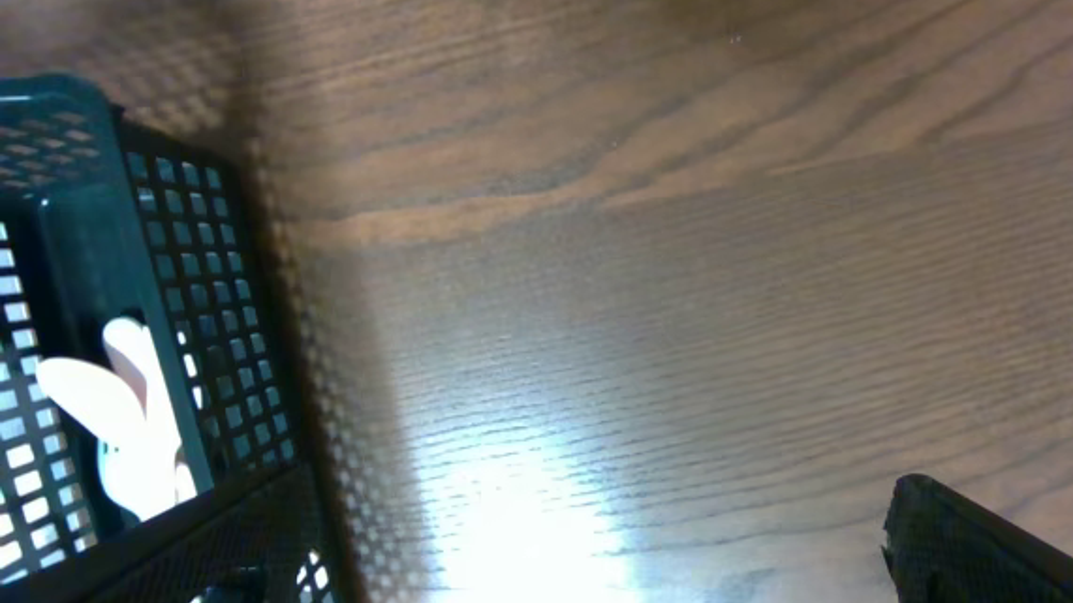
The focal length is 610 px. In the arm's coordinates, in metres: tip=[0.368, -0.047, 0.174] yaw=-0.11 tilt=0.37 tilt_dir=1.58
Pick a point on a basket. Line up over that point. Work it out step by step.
Basket: at (98, 209)
Where the gripper would land: (615, 343)
Offset right in the image: about -0.241 m
Offset up in the image: about 0.060 m
Image right, in the arm's axes = (cos(yaw), sin(yaw)) = (cos(-0.11), sin(-0.11)) = (0.994, -0.110)
Image up, in the arm's axes = (-sin(yaw), cos(yaw)) = (0.110, 0.994)
Move = offset right * image right + offset up * image up = -0.241 * (0.994, -0.110) + 0.060 * (0.110, 0.994) = (-0.233, 0.086) m
Target = tip + move = (0.368, -0.047) + (-0.233, 0.086) = (0.135, 0.039) m
Length of the move = sqrt((-0.233)^2 + 0.086^2) = 0.248 m
Already lined up (within 0.02 m)? 0.248 >= 0.02, so no
